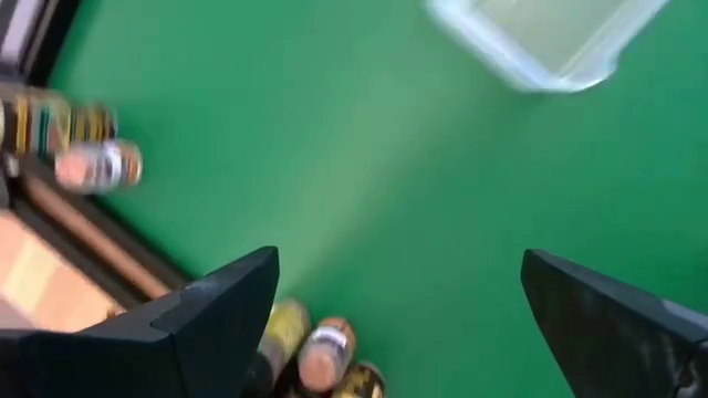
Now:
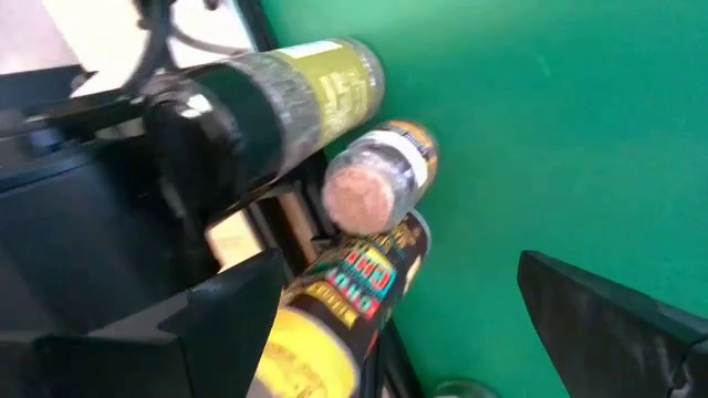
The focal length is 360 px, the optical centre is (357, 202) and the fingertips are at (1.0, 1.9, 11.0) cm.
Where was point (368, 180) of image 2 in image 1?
[321, 360]
